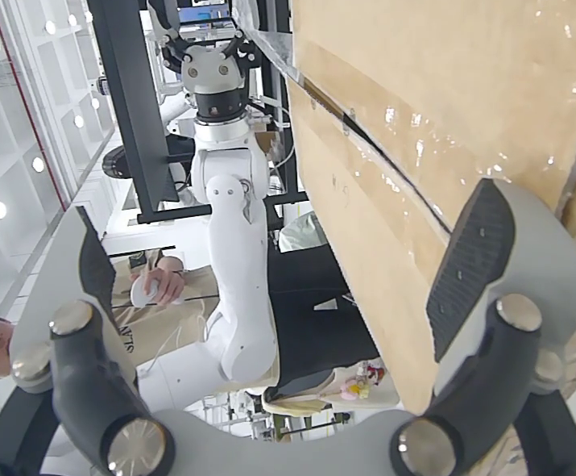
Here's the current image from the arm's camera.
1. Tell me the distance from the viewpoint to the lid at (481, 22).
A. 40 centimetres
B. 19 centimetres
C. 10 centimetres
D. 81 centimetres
C
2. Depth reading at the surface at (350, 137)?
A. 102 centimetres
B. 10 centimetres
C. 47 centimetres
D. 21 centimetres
D
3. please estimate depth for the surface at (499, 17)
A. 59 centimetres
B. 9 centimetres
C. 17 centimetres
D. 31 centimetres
B
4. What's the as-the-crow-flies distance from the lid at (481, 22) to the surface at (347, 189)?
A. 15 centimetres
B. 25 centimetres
A
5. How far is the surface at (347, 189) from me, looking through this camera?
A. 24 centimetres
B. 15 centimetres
A
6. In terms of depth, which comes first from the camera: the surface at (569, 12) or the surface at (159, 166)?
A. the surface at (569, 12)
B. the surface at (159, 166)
A
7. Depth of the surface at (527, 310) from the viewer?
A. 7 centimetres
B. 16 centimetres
A
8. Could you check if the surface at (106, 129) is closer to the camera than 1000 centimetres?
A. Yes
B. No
A
